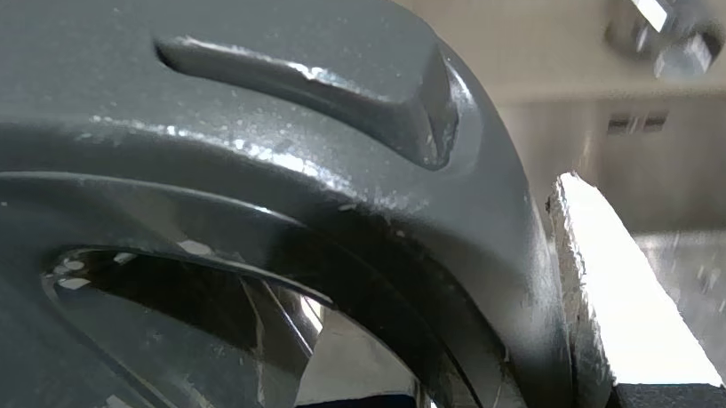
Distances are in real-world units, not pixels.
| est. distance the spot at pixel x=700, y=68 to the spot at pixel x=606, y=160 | 13.5 cm. |
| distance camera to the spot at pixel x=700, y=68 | 38.1 cm. |
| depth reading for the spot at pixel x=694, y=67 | 38.1 cm. |
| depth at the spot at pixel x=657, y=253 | 58.7 cm. |
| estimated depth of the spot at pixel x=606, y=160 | 50.3 cm. |
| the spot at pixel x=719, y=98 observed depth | 44.1 cm. |
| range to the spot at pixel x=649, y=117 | 46.2 cm. |
